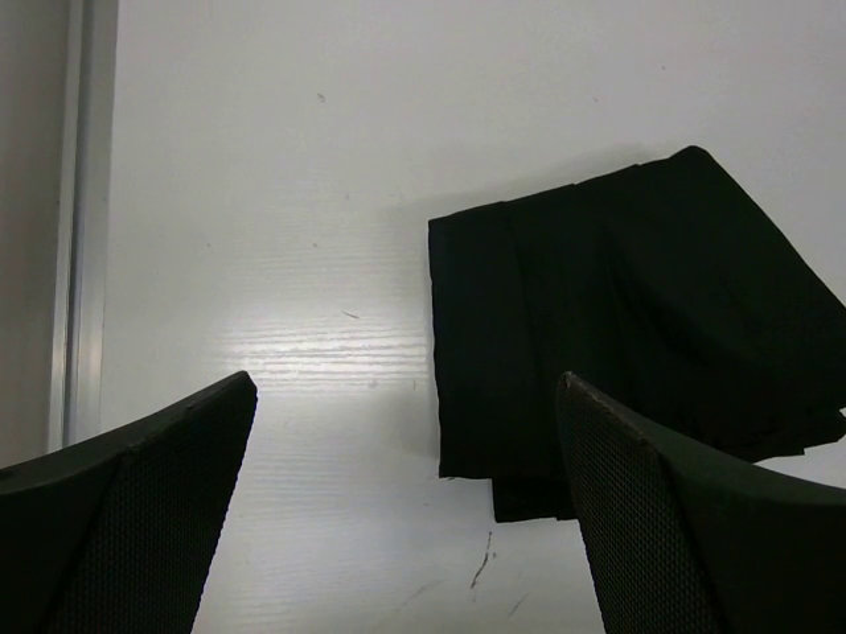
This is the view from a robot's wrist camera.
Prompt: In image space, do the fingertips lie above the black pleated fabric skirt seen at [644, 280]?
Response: No.

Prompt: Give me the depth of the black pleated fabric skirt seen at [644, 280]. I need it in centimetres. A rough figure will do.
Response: The z-distance from the camera to the black pleated fabric skirt is 33 centimetres.

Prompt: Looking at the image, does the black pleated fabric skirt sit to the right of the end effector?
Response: Yes

